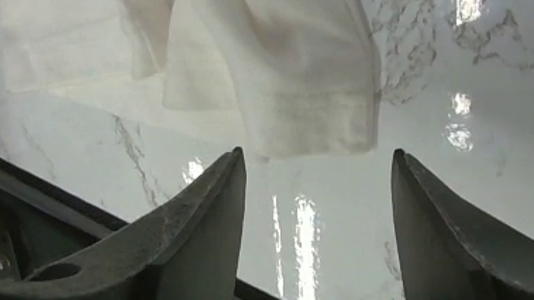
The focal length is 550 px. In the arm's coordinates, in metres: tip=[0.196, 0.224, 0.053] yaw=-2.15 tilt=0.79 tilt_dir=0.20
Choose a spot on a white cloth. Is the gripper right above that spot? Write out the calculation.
White cloth: at (244, 44)
Spot straight below the gripper: (395, 117)
Offset right in the picture ≈ -0.050 m
Offset up in the picture ≈ 0.021 m
Picture right, in the arm's axes = (cos(yaw), sin(yaw)) = (cos(-2.15), sin(-2.15)) = (-0.547, -0.837)
Picture up, in the arm's axes = (-sin(yaw), cos(yaw)) = (0.837, -0.547)
Move = offset right × picture right + offset up × picture up = -0.050 × (-0.547, -0.837) + 0.021 × (0.837, -0.547) = (0.045, 0.030) m
Goal = tip + move = (0.196, 0.224) + (0.045, 0.030) = (0.241, 0.254) m
Length of the move = √(0.045² + 0.030²) = 0.054 m
Lined up (within 0.02 m)? 0.054 ≥ 0.02, so no
